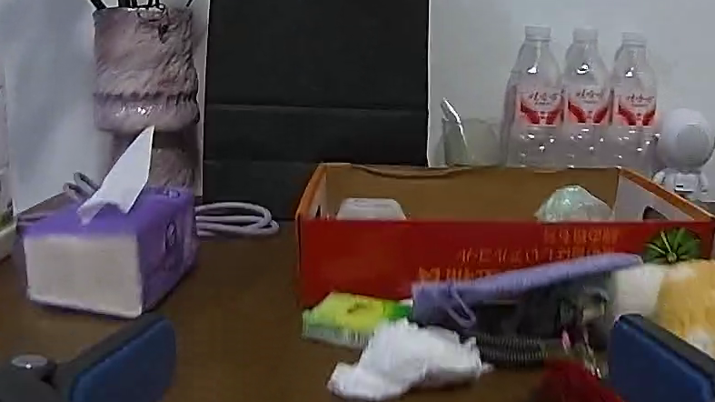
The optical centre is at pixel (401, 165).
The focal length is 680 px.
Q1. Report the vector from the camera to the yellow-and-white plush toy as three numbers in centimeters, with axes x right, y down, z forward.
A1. [18.0, 9.0, 37.9]

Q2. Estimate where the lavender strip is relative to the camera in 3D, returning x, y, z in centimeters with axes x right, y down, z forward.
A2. [7.8, 7.6, 39.2]

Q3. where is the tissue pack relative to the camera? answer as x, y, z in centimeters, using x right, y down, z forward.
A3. [-19.7, 7.4, 44.2]

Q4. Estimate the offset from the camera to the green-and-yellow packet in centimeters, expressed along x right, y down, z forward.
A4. [-2.6, 10.7, 43.0]

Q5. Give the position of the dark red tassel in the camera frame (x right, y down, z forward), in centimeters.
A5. [9.2, 12.2, 31.1]

